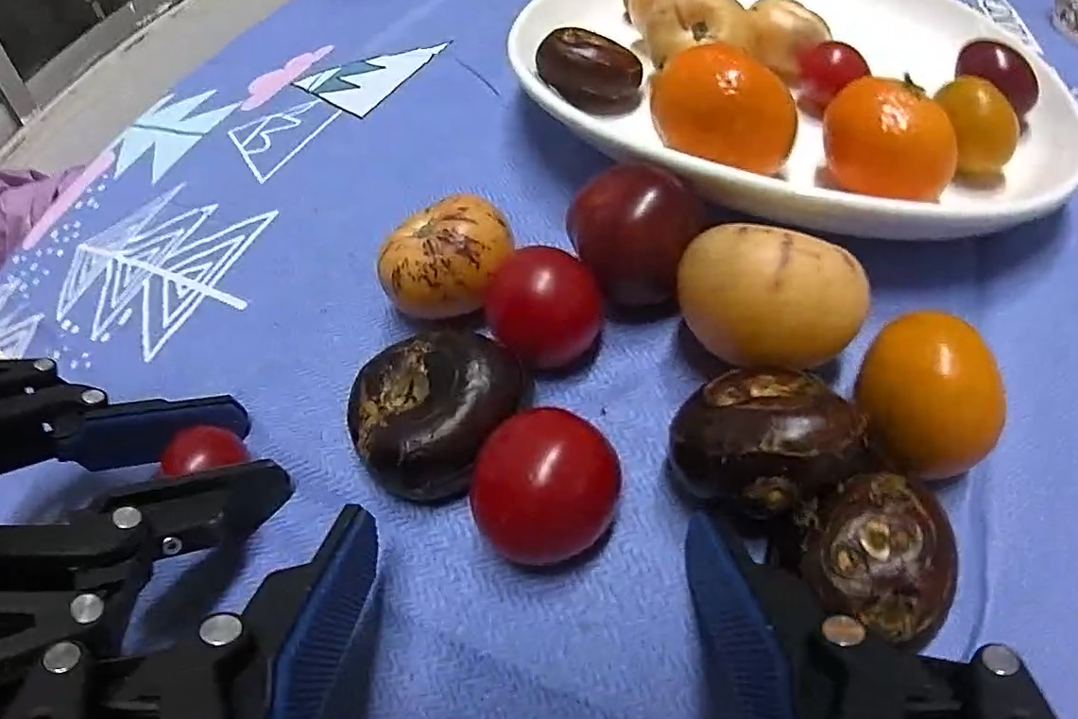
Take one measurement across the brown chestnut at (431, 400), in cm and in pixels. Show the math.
Actual span ~ 4.3 cm
Opposite edges: (378, 483), (476, 333)
Span in the image = sqrt((476 - 378)**2 + (483 - 333)**2) = 179 px
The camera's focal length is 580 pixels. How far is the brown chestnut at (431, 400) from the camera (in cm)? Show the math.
Distance = focal length * actual span / span in the image = 580 * 4.3 / 179 = 13.9 cm
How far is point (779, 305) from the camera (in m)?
0.11
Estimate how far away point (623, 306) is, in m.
0.17
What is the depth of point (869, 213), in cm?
12.7
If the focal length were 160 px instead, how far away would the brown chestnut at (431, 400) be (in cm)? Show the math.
Distance = focal length * actual span / span in the image = 160 * 4.3 / 179 = 3.8 cm
